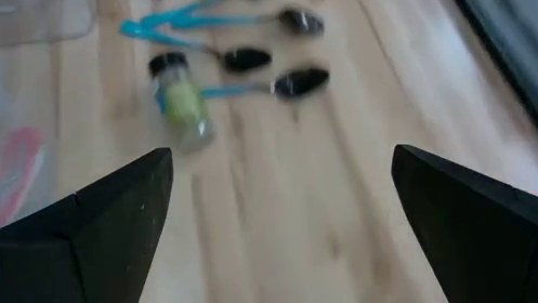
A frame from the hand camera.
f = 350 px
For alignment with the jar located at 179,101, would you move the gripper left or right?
left

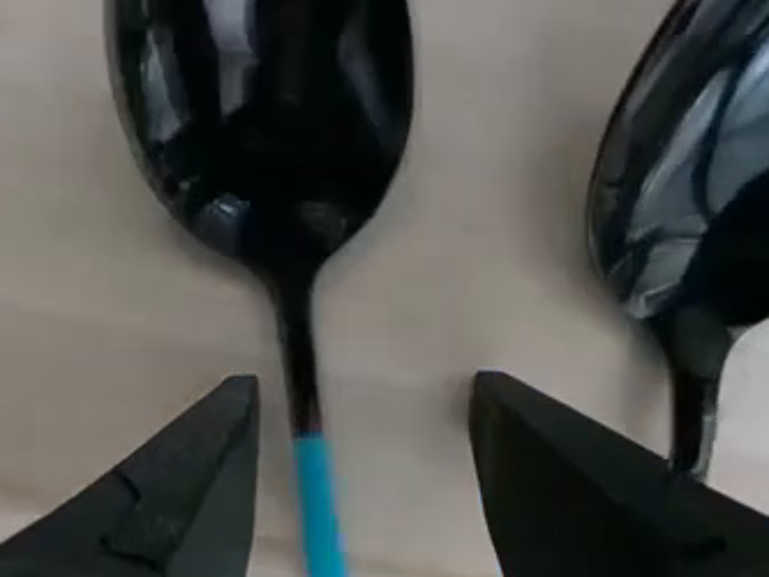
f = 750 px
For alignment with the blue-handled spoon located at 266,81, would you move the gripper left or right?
left

